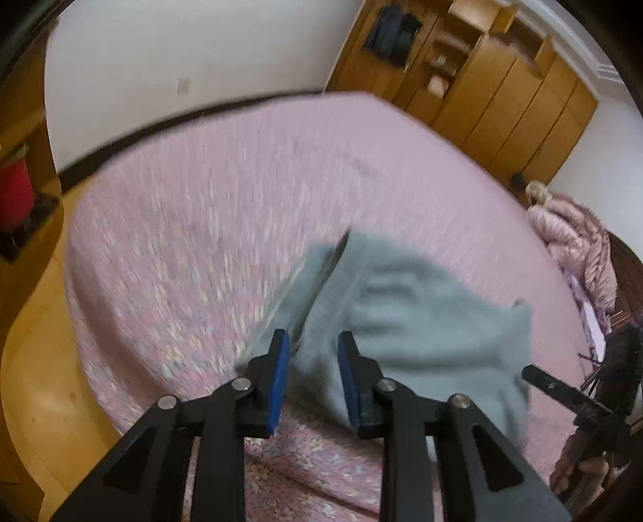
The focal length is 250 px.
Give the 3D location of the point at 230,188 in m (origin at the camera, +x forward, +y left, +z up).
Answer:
(0.231, 0.086, 0.085)

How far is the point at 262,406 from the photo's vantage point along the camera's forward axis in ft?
0.232

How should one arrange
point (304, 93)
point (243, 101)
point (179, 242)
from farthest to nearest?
point (304, 93), point (243, 101), point (179, 242)

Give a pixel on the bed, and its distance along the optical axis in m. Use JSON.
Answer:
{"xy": [201, 241], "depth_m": 0.184}

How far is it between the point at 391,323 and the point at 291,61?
2378 millimetres

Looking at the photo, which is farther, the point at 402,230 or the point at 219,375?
the point at 402,230

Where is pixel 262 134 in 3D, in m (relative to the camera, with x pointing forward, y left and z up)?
(0.330, 0.079, 0.212)

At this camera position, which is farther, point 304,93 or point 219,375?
point 304,93

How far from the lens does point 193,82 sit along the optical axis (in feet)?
3.219

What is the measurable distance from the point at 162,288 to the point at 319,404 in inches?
5.21

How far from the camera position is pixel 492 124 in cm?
179.8

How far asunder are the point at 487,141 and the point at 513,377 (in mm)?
2893

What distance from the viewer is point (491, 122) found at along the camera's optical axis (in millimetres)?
1792

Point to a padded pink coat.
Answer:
[571, 237]

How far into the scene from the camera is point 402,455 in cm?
4.7

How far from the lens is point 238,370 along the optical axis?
14.0cm

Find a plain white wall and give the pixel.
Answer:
[193,52]

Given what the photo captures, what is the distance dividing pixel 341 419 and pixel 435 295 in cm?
15.3

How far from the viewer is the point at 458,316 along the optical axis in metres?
0.223

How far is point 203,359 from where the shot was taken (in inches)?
5.30
